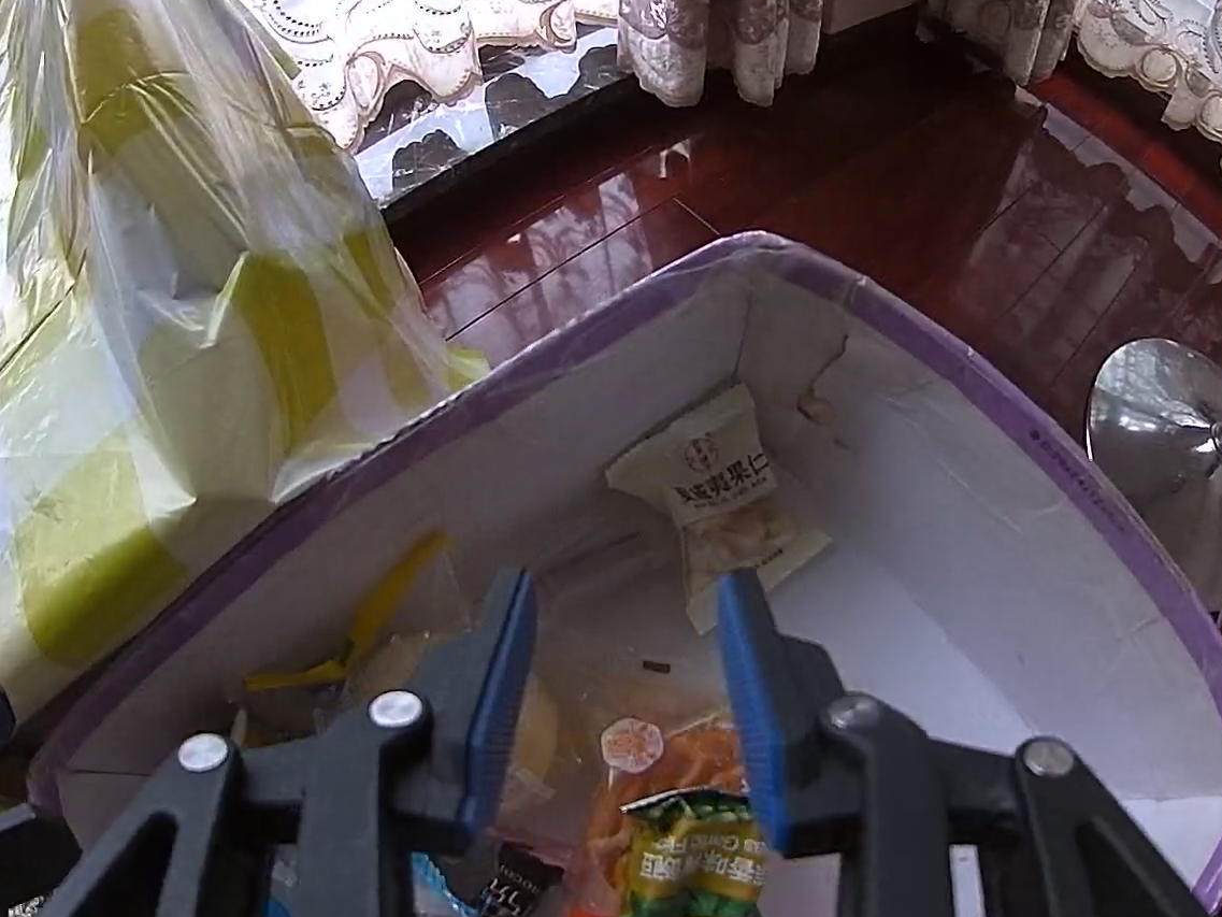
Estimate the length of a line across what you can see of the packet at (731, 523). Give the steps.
True size: about 7.4 cm
Opposite edges: (670, 423), (770, 588)
Size in pixels = sqrt((770 - 670)^2 + (588 - 423)^2) = 193 px
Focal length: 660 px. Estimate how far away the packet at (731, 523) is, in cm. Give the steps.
Distance = focal length * true size / size in pixels = 660 * 7.4 / 193 = 25.3 cm
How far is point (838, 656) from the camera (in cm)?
23.6
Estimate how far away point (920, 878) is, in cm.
4.8
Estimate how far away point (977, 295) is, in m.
0.973
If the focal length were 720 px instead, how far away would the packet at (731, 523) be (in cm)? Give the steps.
Distance = focal length * true size / size in pixels = 720 * 7.4 / 193 = 27.6 cm
